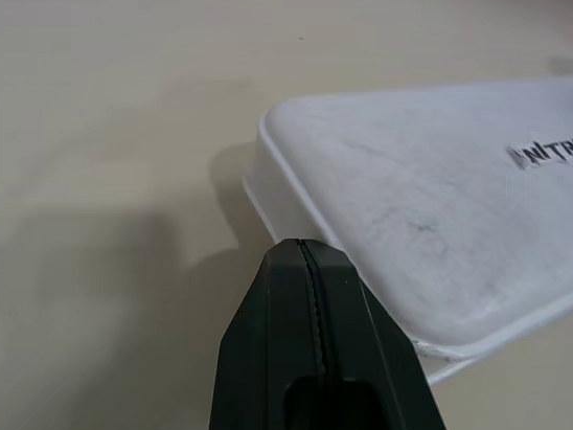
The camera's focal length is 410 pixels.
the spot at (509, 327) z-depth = 0.097 metres
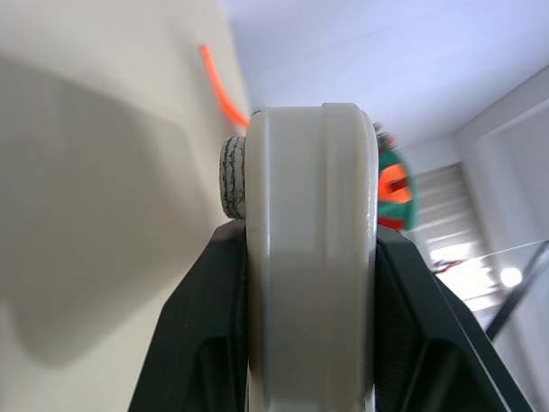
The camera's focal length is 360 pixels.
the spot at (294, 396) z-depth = 0.069 metres
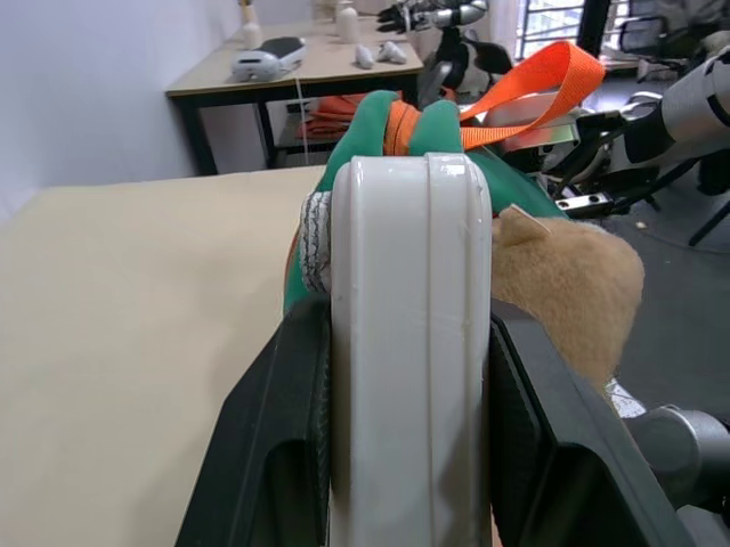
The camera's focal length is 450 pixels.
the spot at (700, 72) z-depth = 0.329 metres
